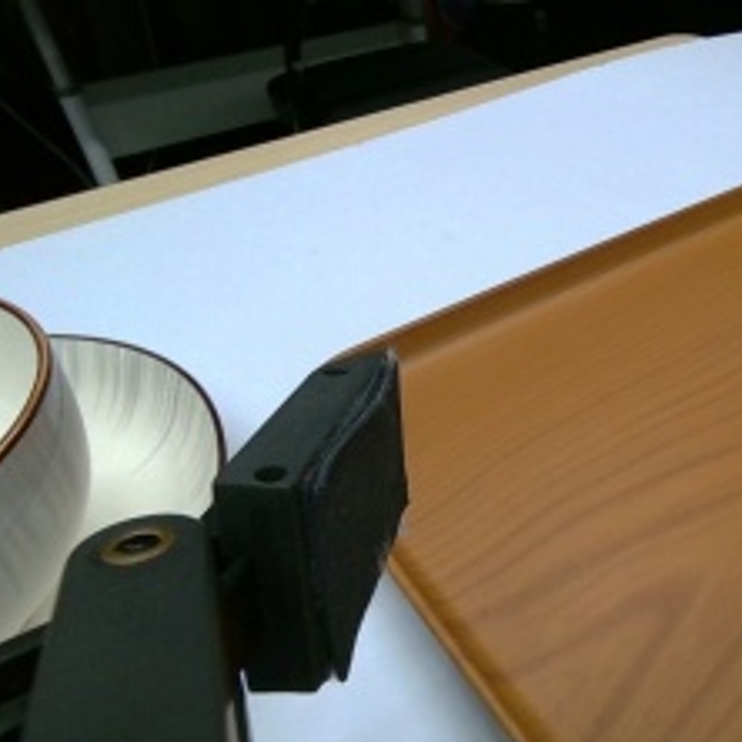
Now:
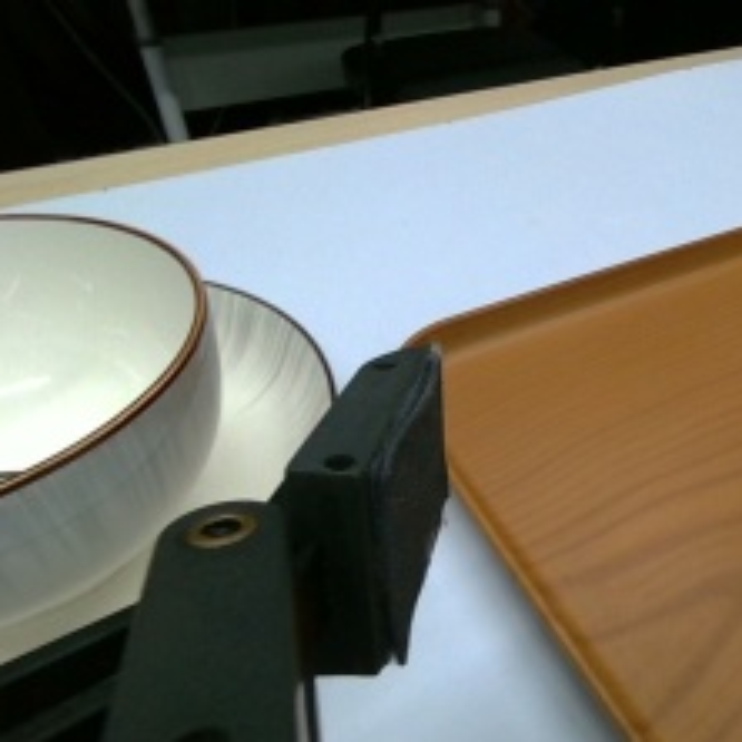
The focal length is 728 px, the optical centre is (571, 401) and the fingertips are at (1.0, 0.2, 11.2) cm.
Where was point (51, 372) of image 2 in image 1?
out of view
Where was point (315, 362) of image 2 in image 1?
[205, 412]
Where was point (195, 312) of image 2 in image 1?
[38, 363]
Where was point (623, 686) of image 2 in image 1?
[544, 722]
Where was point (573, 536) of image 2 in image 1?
[489, 564]
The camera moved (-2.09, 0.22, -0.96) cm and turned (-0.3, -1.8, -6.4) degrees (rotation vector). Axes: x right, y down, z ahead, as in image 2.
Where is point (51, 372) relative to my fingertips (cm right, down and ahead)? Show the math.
Same point in image 1: out of view, so can't triangulate
Estimated depth ≈ 19.9 cm
Right of the camera ≈ -14.4 cm
Down from the camera ≈ -0.8 cm
From the fingertips = (right, down, depth) − fingertips = (-14.4, -0.8, 19.9) − (1.0, 0.2, 11.2) = (-15.4, -1.0, 8.7) cm
Between the fingers? no
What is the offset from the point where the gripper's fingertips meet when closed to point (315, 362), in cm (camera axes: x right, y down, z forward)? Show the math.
Same point in image 1: (205, 412)
Lens distortion: small
Corrected for the turn = (205, 412) rotated by (0.3, 1.8, 6.4) degrees = (234, 369)
Shift in x = 234 − 315 = -81 px
Pixels from centre = 234 − 571 = -337 px
Depth = (focal length × move right − pixels from centre × move ahead) / shift = (728 × (-2.09) − (-337) × (-0.96)) / (-81) = (-1521.52 − 323.52) / (-81) = -1845.04 / (-81) = 22.8 cm
Right of the camera = (x − centre x) × depth / focal length = (315 − 571) × 22.8 / 728 = -8.0 cm
Down from the camera = (y − centre y) × depth / focal length = (362 − 401) × 22.8 / 728 = -1.2 cm
From the fingertips = (right, down, depth) − fingertips = (-8.0, -1.2, 22.8) − (1.0, 0.2, 11.2) = (-9.0, -1.4, 11.6) cm
Between the fingers? no
